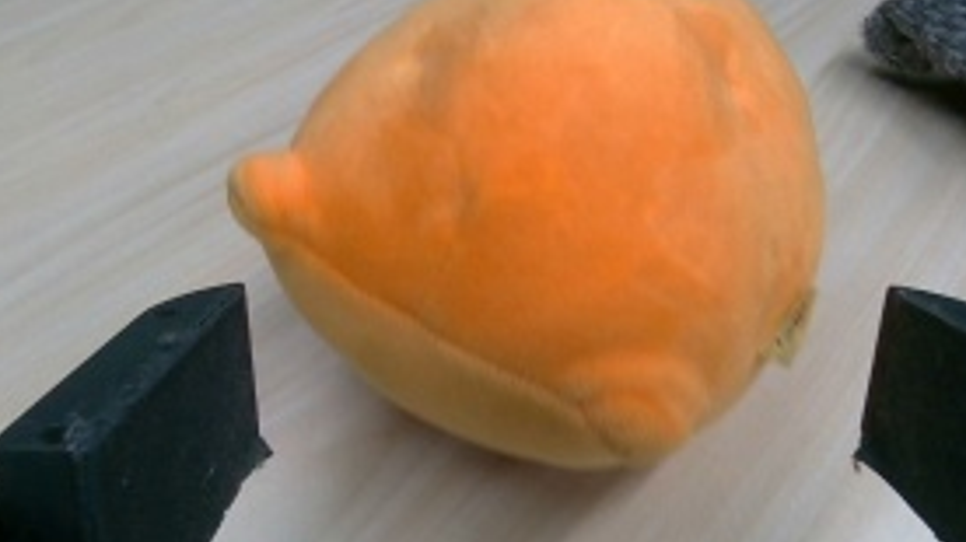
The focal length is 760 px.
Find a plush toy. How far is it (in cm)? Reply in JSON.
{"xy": [558, 183], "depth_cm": 14.0}
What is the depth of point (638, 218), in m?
0.142
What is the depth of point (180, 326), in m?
0.083
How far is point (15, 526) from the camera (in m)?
0.064
